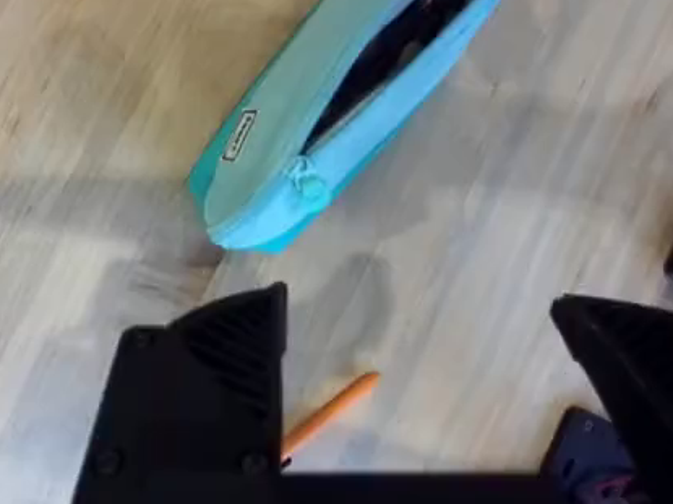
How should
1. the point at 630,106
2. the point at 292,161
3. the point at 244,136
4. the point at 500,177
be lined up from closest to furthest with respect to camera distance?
the point at 292,161 → the point at 244,136 → the point at 500,177 → the point at 630,106

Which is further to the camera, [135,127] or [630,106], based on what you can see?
[630,106]

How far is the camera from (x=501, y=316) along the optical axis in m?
0.446

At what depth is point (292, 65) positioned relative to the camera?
1.096 ft

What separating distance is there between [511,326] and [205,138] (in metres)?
0.259

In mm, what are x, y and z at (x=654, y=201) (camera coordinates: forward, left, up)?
(491, -250, 39)

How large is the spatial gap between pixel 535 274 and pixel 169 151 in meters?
0.280

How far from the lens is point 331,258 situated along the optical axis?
1.327 ft

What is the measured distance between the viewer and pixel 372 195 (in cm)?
41.5

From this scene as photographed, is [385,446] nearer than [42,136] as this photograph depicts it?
No

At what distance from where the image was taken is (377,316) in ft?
1.360

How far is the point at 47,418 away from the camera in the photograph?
1.130ft

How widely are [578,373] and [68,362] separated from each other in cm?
36.8

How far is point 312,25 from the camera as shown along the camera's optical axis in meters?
0.346

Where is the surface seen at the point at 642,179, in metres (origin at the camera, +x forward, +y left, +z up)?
(0.488, -0.240, 0.057)

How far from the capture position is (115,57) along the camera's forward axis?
1.188 feet

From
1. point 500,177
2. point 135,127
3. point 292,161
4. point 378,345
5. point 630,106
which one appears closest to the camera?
point 292,161

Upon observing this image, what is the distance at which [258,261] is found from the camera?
1.273 ft

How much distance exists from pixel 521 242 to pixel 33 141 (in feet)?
1.122

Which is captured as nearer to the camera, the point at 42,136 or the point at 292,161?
the point at 292,161

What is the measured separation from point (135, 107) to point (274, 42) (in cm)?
10.2

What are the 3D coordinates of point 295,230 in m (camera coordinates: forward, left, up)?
(0.378, 0.026, 0.013)

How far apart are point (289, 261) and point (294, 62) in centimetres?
12.8
